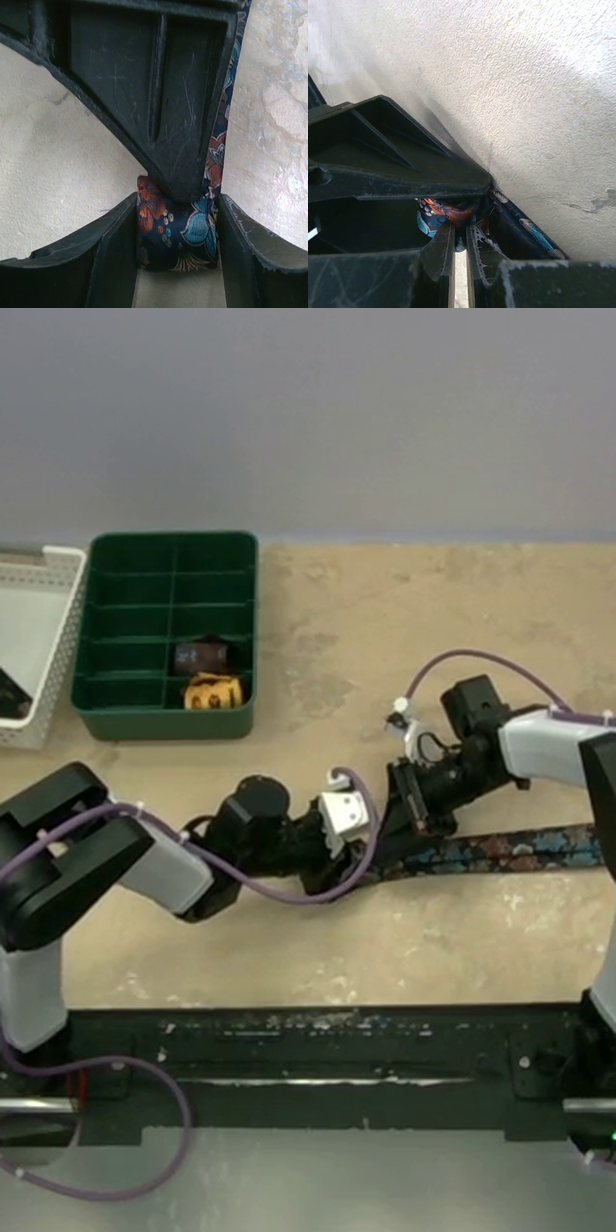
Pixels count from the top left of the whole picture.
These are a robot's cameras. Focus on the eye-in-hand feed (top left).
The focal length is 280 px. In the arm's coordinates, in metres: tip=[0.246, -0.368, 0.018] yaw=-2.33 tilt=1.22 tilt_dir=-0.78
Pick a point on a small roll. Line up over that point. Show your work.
Small roll: at (175, 248)
Spot straight below the gripper: (180, 200)
Offset right in the picture ~ -0.002 m
Offset up in the picture ~ -0.025 m
Picture right, in the arm's axes = (cos(yaw), sin(yaw)) = (cos(-2.33), sin(-2.33)) = (-0.688, -0.725)
Picture up, in the arm's axes = (-sin(yaw), cos(yaw)) = (0.725, -0.688)
Move = offset right * picture right + offset up * picture up = -0.002 * (-0.688, -0.725) + (-0.025) * (0.725, -0.688) = (-0.017, 0.019) m
New position = tip + move = (0.246, -0.368) + (-0.017, 0.019) = (0.229, -0.349) m
Length of the move = sqrt((-0.017)**2 + 0.019**2) = 0.025 m
Lined up before the move (within 0.02 m)? 0.025 >= 0.02, so no
